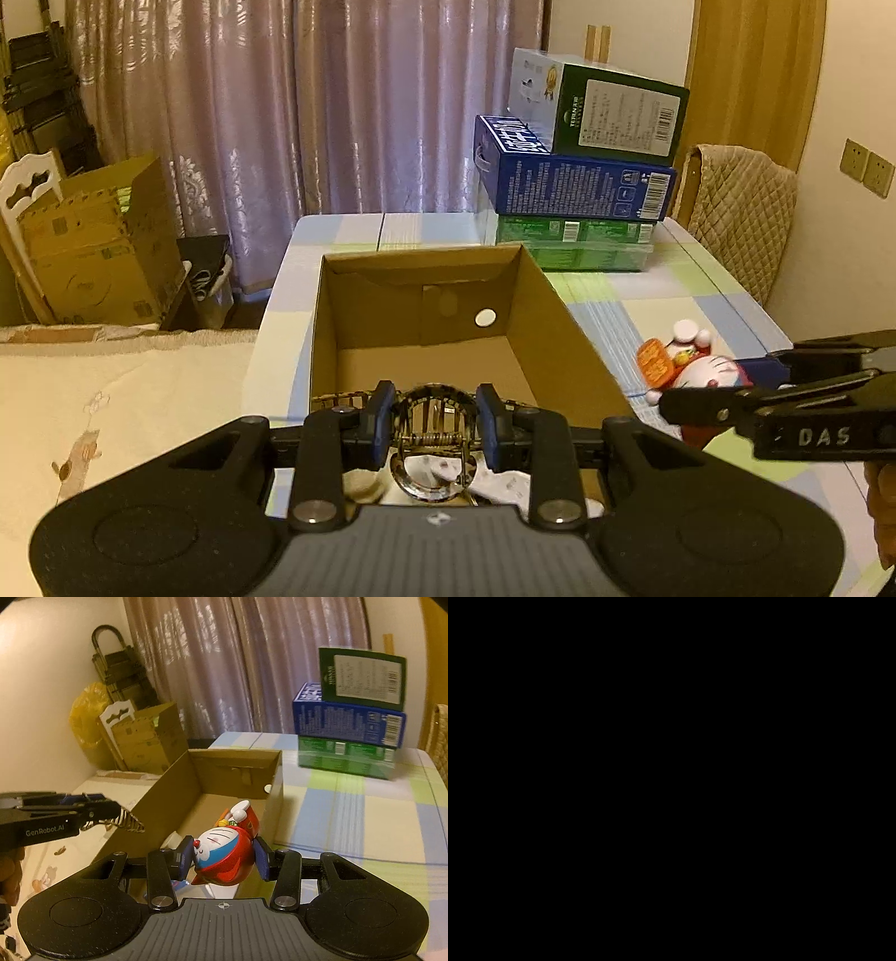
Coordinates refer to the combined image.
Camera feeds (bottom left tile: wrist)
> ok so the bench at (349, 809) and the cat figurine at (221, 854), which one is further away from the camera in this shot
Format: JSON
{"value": "bench"}
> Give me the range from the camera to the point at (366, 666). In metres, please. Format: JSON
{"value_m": 0.297}
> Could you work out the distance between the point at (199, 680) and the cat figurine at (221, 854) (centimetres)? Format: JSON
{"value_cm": 171.2}
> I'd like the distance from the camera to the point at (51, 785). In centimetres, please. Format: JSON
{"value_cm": 116.6}
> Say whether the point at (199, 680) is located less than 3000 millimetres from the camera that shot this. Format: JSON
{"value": true}
